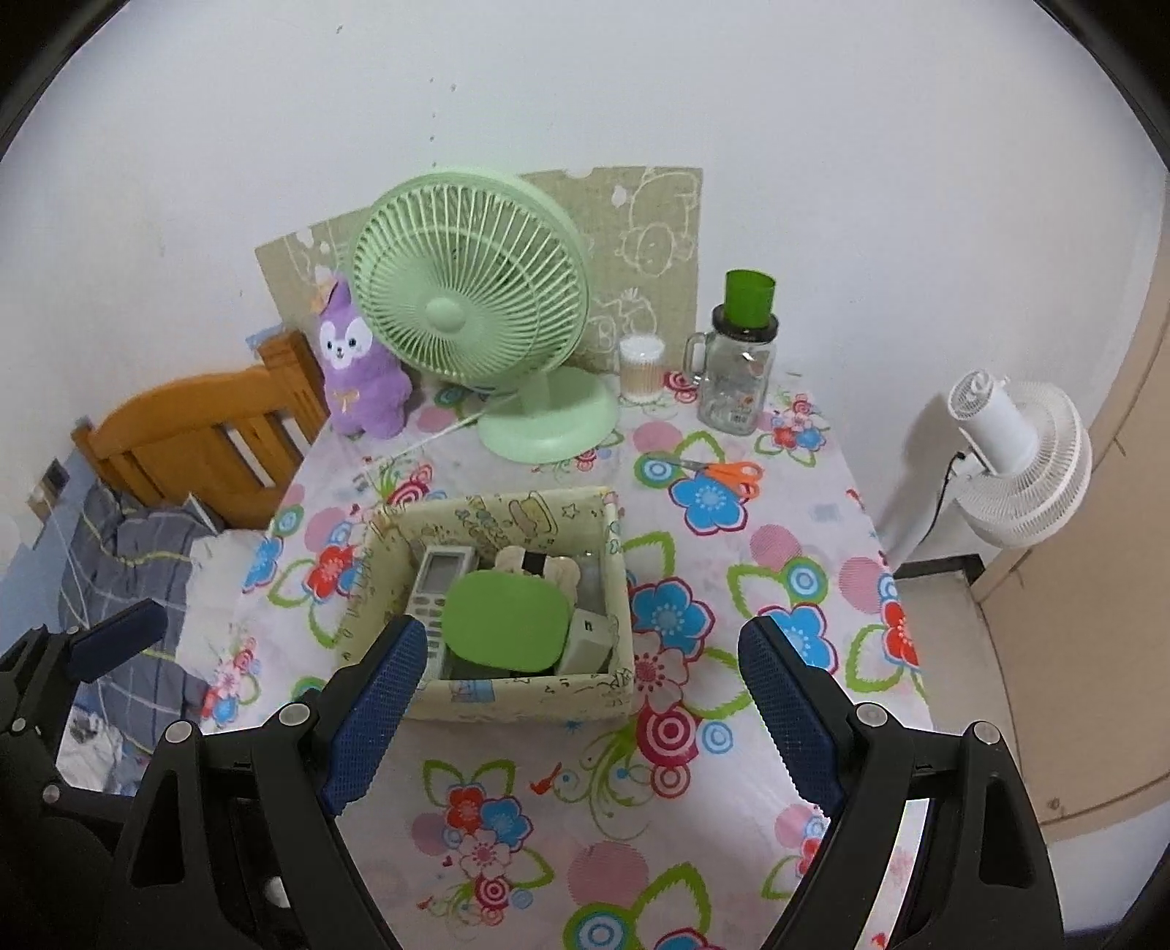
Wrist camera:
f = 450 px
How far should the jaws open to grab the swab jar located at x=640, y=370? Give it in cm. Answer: Around 5.4 centimetres across.
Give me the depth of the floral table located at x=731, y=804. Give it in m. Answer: Looks like 0.262 metres.
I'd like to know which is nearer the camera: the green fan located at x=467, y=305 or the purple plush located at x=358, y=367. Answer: It looks like the green fan is nearer.
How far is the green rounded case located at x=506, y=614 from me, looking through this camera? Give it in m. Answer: 0.319 metres, roughly.
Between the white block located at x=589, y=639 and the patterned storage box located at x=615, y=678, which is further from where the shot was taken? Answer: Looks like the white block.
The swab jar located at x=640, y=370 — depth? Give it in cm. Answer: I'd estimate 51.8 centimetres.
